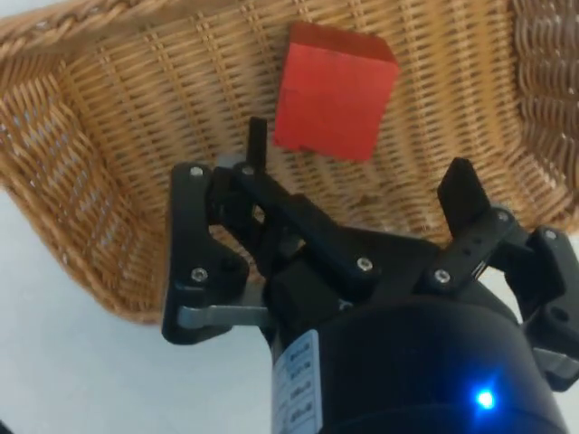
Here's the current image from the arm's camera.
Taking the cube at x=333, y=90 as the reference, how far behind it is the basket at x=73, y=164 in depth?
approximately 0.069 m
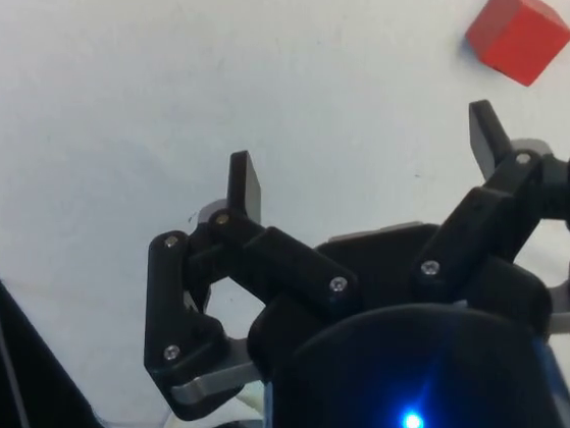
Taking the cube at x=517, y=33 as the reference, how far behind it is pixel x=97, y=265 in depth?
approximately 0.226 m
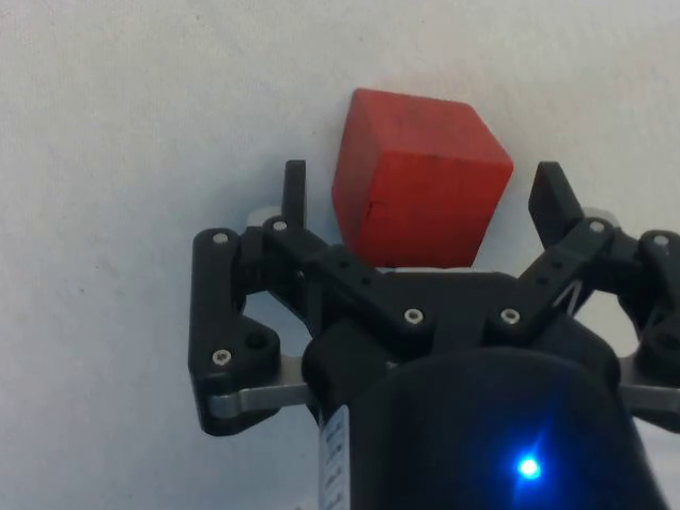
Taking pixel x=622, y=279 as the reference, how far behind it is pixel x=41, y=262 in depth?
approximately 0.088 m
